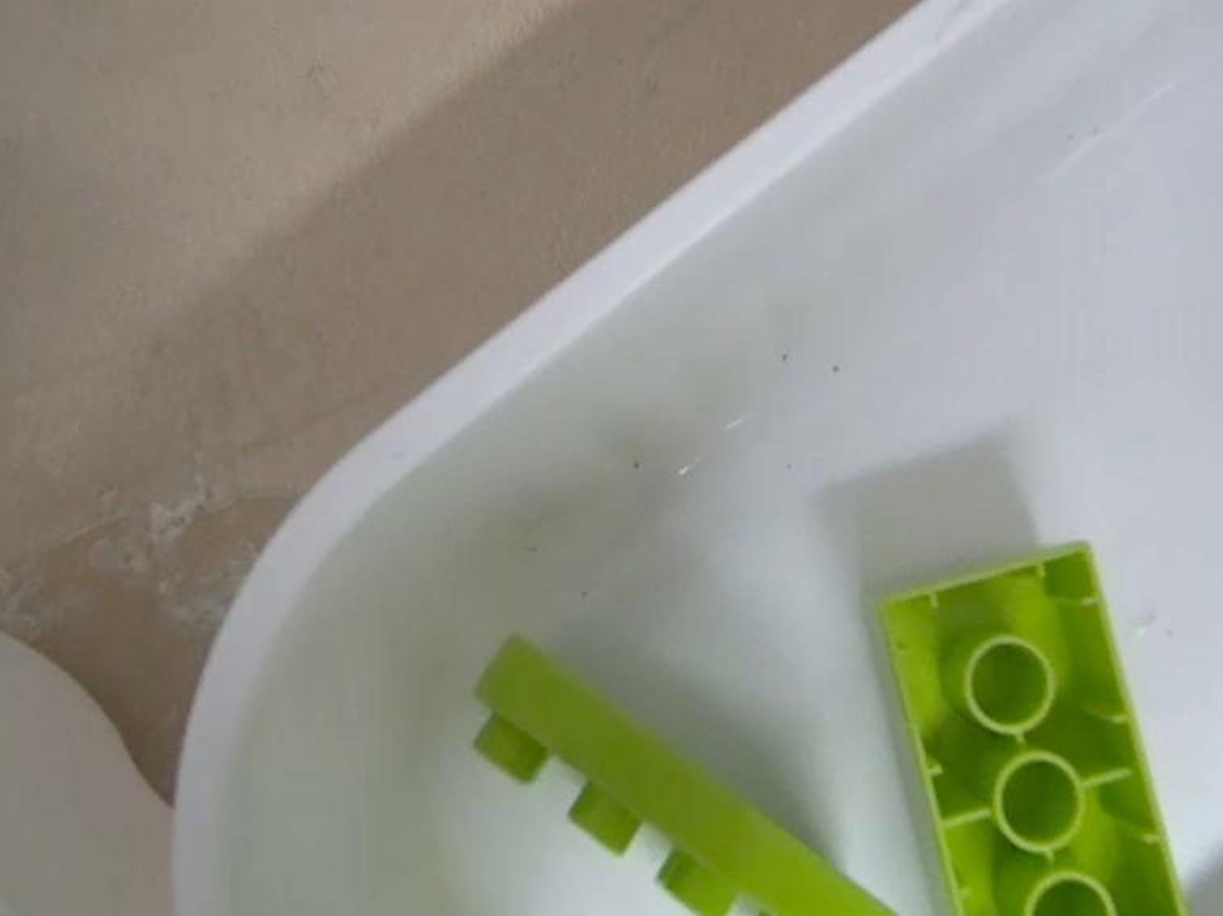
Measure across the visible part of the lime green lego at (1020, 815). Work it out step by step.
Actual size ≈ 3.1 cm
Opposite edges: (935, 839), (1149, 781)
Size in pixels = √((1149 − 935)² + (839 − 781)²) = 222 px
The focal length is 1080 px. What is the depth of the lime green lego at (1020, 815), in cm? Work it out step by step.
Distance from the camera = focal length × actual size ÷ size in pixels = 1080 × 3.1 ÷ 222 = 15.1 cm
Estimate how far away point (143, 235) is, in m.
0.184
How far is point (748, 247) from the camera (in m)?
0.128
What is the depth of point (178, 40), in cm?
18.7
